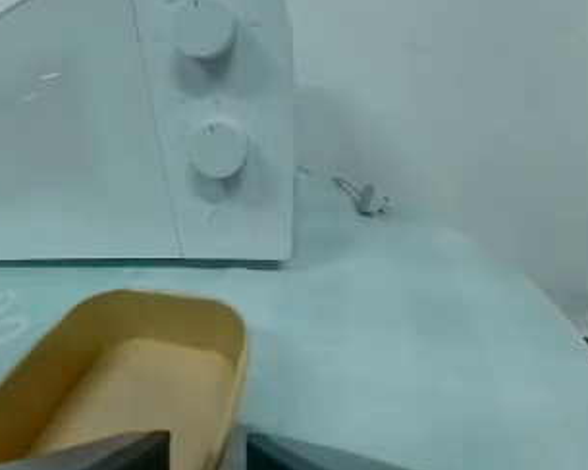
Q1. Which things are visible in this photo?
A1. Microwave oven, yellow container, power plug, covered table, wall, gripper fingers

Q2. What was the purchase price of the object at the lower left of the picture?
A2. The price of that object cannot be determined from the photo.

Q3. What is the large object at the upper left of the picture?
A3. It is a white microwave oven with two round knobs.

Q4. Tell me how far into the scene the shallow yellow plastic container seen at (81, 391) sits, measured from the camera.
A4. 0.126 metres

